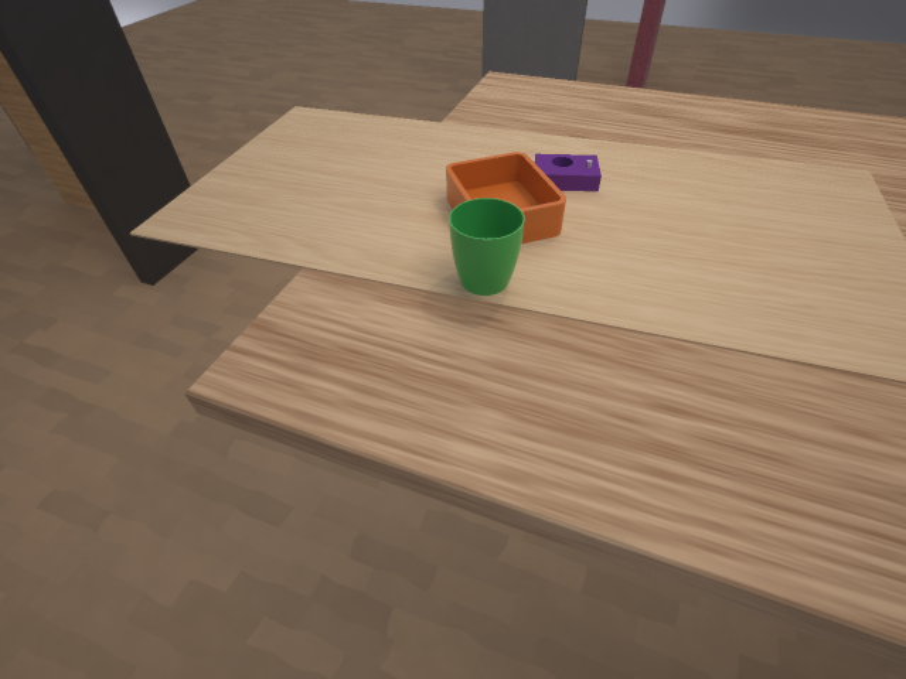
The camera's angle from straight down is 44°.
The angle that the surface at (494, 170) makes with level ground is 90°.
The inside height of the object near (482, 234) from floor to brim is 5.5 centimetres.
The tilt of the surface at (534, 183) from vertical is 1°.
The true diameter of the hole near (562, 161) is 2.3 centimetres.
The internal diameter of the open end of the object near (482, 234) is 5.5 centimetres.
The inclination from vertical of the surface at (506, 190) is 89°.
